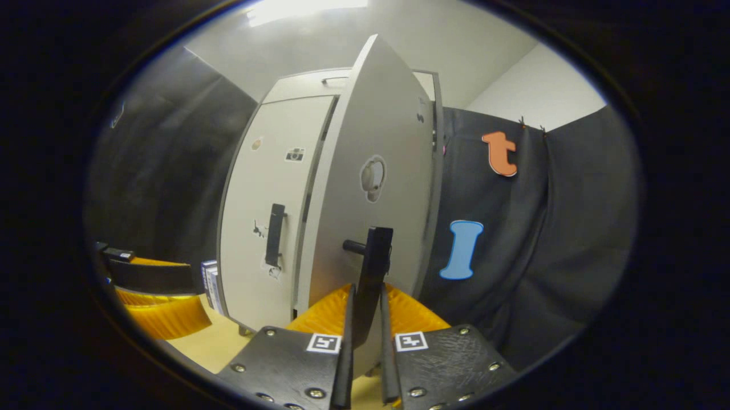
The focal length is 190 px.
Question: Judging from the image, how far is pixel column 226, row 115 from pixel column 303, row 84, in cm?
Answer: 65.7

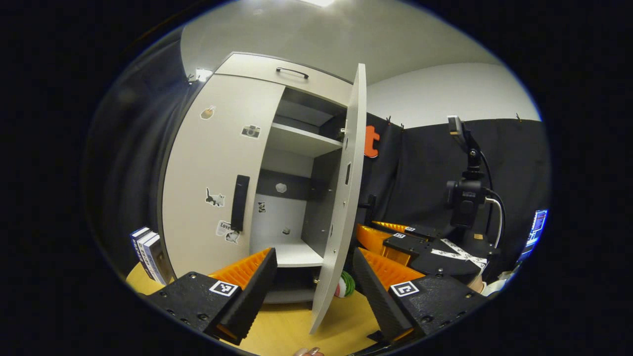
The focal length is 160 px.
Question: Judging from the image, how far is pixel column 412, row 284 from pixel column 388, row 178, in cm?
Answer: 116.0

